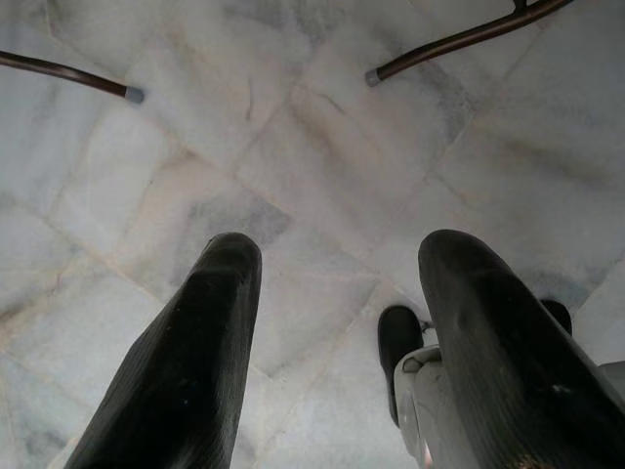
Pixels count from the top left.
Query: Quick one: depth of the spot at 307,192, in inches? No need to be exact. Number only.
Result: 27
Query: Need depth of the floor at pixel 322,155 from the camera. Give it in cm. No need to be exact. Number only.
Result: 68
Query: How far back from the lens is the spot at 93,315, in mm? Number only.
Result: 707
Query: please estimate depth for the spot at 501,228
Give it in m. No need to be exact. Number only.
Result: 0.64
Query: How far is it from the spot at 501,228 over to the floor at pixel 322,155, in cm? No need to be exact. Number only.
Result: 32
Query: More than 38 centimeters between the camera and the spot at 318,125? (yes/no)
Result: Yes.
